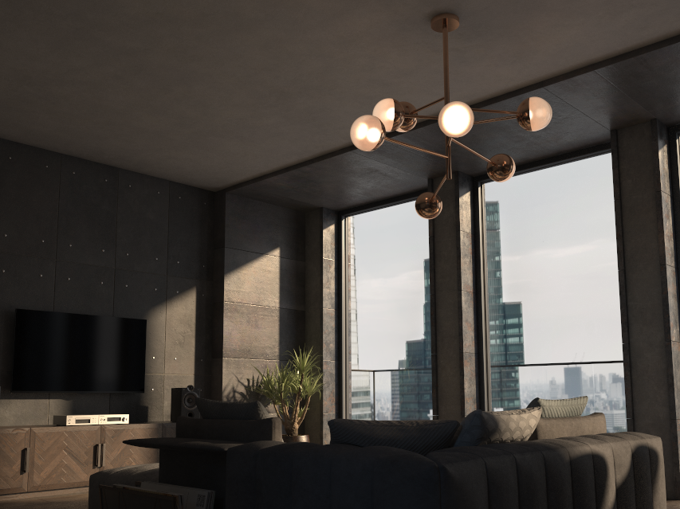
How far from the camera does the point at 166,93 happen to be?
540 centimetres

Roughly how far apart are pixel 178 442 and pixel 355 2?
2.67 meters

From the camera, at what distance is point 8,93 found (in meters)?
5.39

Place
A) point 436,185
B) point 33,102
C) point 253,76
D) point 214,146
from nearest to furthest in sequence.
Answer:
point 253,76
point 33,102
point 214,146
point 436,185

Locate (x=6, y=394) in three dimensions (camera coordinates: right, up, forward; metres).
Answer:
(-2.85, -1.20, 5.96)

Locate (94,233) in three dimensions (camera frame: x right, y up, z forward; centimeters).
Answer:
(-235, 20, 678)

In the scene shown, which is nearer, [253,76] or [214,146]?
[253,76]

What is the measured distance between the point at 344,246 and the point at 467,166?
205 cm

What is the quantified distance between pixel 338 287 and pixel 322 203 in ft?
3.32

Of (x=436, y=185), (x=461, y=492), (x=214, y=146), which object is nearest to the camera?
(x=461, y=492)

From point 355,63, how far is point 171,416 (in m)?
3.85

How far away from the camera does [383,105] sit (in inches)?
163

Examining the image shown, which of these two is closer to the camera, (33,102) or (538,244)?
(33,102)

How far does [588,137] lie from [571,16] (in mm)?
2023

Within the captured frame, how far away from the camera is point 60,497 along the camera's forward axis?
216 inches

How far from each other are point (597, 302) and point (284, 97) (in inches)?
127

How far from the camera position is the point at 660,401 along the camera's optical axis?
5.41 m

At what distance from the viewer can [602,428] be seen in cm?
366

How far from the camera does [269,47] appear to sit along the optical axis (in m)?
4.71

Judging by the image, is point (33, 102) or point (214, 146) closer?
point (33, 102)

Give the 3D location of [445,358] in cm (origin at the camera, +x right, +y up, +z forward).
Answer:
(104, -102, 687)

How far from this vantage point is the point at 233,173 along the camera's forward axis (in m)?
7.27

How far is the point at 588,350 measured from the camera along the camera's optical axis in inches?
242
